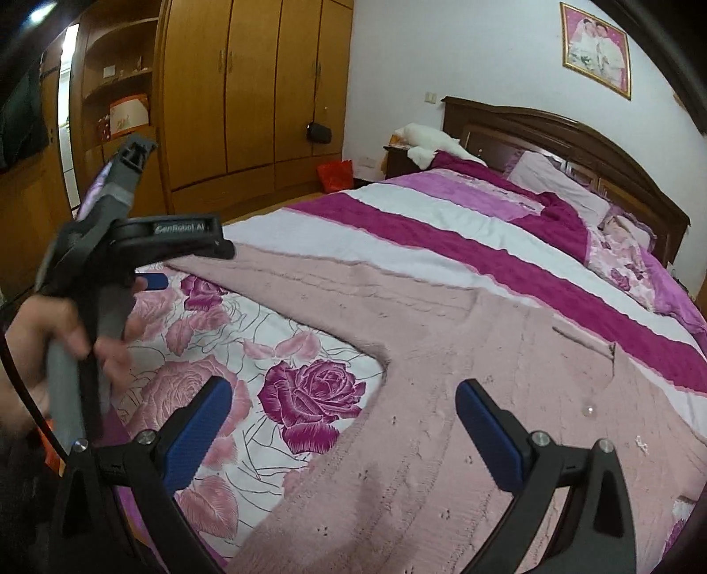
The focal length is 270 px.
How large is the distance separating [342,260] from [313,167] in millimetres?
2032

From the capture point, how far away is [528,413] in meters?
0.203

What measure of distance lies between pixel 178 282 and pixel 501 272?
55.1 centimetres

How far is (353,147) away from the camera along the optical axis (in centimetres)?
222.8

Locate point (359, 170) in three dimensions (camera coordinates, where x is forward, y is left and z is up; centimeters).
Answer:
(231.5, -17.0, 123.2)

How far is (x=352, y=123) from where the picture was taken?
6.873ft

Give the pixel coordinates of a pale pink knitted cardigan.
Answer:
(464,375)

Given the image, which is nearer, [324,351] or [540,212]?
[324,351]

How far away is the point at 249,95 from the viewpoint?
1.314 metres

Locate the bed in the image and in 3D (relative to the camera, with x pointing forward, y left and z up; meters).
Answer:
(442, 208), at (0.733, -0.304, 0.280)

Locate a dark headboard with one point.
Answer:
[553, 133]

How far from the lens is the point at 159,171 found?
1.189 metres

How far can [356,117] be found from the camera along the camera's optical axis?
80.23 inches

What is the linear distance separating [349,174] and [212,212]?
1306 mm

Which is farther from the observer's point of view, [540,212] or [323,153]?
[323,153]

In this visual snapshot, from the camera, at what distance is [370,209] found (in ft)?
2.144

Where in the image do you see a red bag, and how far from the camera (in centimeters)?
(336, 175), 221.7 centimeters

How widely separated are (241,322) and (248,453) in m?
0.151

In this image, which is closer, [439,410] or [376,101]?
[439,410]

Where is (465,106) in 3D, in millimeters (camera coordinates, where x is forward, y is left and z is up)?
(1414, -903, 1409)

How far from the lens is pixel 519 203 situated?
3.356 ft
